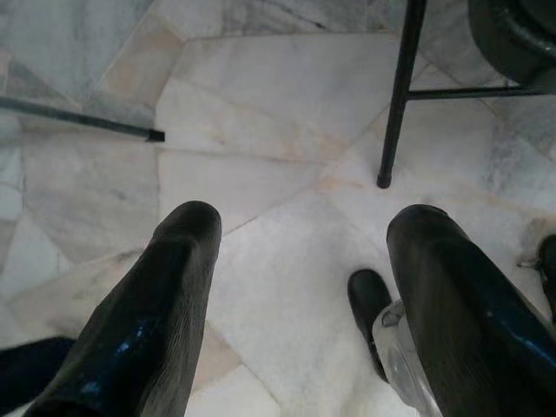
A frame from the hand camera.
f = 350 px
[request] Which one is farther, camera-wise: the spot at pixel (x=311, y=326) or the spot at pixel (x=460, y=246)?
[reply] The spot at pixel (x=311, y=326) is the more distant one.
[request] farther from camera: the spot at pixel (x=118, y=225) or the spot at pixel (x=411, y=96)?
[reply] The spot at pixel (x=118, y=225) is more distant.
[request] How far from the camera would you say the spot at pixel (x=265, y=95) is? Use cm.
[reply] I'd say 66.1 cm.
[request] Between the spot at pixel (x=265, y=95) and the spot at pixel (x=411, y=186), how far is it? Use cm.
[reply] The distance is about 31.4 cm.
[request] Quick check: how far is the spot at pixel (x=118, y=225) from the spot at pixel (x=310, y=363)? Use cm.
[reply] It's about 44.5 cm.
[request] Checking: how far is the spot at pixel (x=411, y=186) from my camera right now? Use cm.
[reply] Maybe 60.6 cm.
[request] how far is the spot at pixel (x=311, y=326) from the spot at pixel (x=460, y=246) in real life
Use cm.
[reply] I get 56.9 cm.
